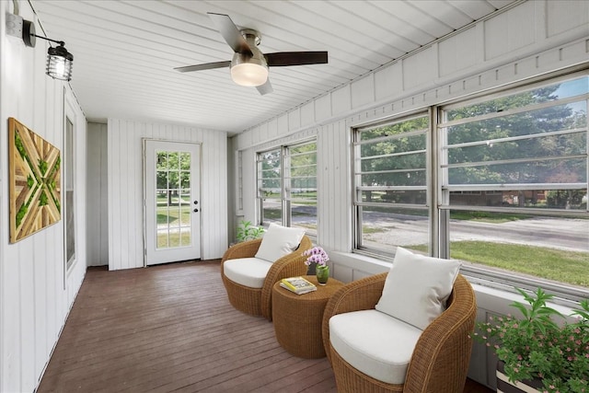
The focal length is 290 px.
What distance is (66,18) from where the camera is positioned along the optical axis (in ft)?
6.66

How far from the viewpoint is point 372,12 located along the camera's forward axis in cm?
199

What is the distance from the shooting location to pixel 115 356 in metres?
2.34

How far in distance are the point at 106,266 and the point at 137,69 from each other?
3784 millimetres

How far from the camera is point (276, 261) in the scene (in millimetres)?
2955

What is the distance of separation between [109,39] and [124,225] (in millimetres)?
3467

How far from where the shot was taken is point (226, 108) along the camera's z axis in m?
4.19

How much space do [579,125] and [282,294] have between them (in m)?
2.33

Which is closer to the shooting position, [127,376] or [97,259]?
[127,376]

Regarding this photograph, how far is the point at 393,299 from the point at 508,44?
6.10ft

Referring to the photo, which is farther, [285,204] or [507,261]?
[285,204]

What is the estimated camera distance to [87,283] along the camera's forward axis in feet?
13.8

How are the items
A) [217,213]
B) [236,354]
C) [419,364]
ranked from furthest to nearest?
[217,213], [236,354], [419,364]

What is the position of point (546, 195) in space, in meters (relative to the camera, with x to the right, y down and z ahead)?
(1.65, -0.01, 1.92)

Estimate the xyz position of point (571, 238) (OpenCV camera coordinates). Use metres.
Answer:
(1.77, 0.27, 1.86)

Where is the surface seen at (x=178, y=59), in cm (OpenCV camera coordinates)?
(-104, -123, 262)

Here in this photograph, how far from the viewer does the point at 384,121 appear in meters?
3.04

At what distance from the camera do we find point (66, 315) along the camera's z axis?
117 inches

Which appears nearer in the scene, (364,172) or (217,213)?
(364,172)

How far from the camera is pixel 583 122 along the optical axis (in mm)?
1785

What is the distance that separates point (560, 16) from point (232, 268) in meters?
3.25

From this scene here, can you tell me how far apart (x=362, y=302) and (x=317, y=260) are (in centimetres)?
64

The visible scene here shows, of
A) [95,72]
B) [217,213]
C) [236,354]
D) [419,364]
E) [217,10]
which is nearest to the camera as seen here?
[419,364]
